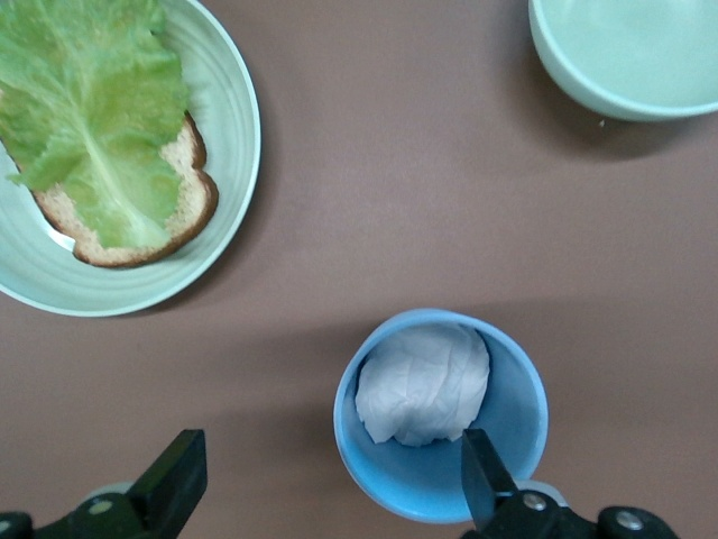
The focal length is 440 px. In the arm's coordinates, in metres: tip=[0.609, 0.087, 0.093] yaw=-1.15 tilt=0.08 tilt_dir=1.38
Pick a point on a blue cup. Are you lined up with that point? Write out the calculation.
Blue cup: at (415, 482)
Where the gripper would land: (338, 426)
Error right in the picture ≈ 0.032 m
Error up in the picture ≈ -0.027 m
Picture right, in the arm's axes = (cos(yaw), sin(yaw)) = (cos(-1.15), sin(-1.15)) = (0.408, -0.913)
Picture up, in the arm's axes = (-sin(yaw), cos(yaw)) = (0.913, 0.408)
Move = error right * picture right + error up * picture up = 0.032 * (0.408, -0.913) + (-0.027) * (0.913, 0.408) = (-0.012, -0.040) m
Goal = tip + move = (0.609, 0.087) + (-0.012, -0.040) = (0.597, 0.047) m
Distance to move = sqrt((-0.012)^2 + (-0.040)^2) = 0.042 m
Lined up (within 0.02 m)? 0.042 >= 0.02, so no
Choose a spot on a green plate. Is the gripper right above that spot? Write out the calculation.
Green plate: at (40, 274)
Where the gripper would land: (338, 426)
Error right in the picture ≈ -0.189 m
Error up in the picture ≈ 0.060 m
Picture right, in the arm's axes = (cos(yaw), sin(yaw)) = (cos(-1.15), sin(-1.15)) = (0.408, -0.913)
Picture up, in the arm's axes = (-sin(yaw), cos(yaw)) = (0.913, 0.408)
Move = error right * picture right + error up * picture up = -0.189 * (0.408, -0.913) + 0.060 * (0.913, 0.408) = (-0.022, 0.197) m
Goal = tip + move = (0.609, 0.087) + (-0.022, 0.197) = (0.587, 0.284) m
Distance to move = sqrt((-0.022)^2 + 0.197^2) = 0.198 m
Lined up (within 0.02 m)? 0.198 >= 0.02, so no
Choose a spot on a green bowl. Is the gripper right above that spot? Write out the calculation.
Green bowl: at (636, 61)
Where the gripper would land: (338, 426)
Error right in the picture ≈ 0.162 m
Error up in the picture ≈ 0.175 m
Picture right, in the arm's axes = (cos(yaw), sin(yaw)) = (cos(-1.15), sin(-1.15)) = (0.408, -0.913)
Picture up, in the arm's axes = (-sin(yaw), cos(yaw)) = (0.913, 0.408)
Move = error right * picture right + error up * picture up = 0.162 * (0.408, -0.913) + 0.175 * (0.913, 0.408) = (0.226, -0.077) m
Goal = tip + move = (0.609, 0.087) + (0.226, -0.077) = (0.835, 0.010) m
Distance to move = sqrt(0.226^2 + (-0.077)^2) = 0.239 m
Lined up (within 0.02 m)? 0.239 >= 0.02, so no
